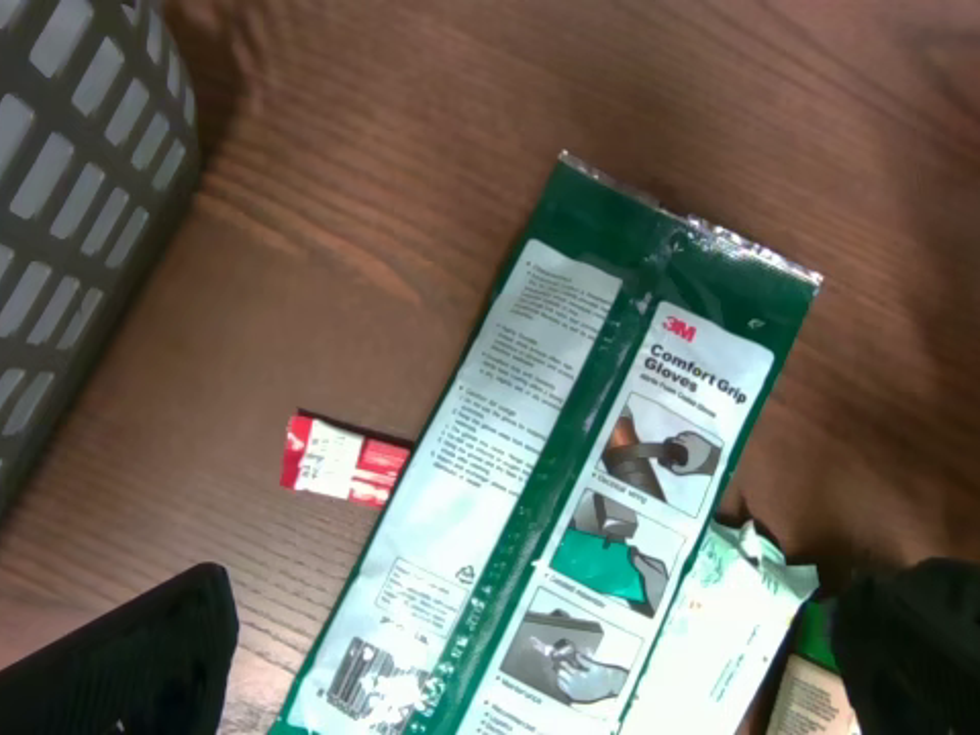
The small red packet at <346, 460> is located 22.5 centimeters from the end effector's fingertips.
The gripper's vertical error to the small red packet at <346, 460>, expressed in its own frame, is 9.9 centimeters down.
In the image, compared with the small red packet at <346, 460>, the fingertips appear lower.
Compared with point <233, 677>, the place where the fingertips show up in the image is higher.
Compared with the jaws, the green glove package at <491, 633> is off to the left.
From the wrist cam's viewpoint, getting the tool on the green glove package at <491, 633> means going down.
